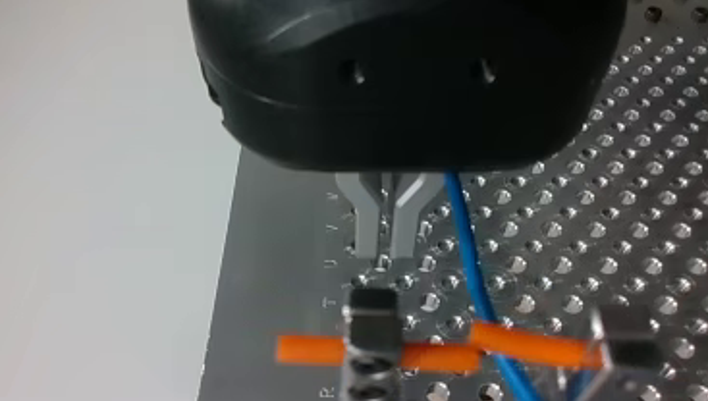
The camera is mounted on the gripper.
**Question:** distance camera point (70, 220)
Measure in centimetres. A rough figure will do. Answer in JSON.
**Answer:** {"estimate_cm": 28}

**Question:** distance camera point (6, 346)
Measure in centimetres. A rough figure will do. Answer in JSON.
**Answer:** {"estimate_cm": 24}

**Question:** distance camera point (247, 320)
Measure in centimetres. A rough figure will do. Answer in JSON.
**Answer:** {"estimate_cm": 24}

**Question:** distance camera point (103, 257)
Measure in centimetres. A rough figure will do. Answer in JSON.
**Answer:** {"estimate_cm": 27}

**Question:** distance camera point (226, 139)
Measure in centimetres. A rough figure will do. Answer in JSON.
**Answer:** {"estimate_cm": 32}

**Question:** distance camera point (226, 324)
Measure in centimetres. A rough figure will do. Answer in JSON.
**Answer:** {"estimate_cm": 24}

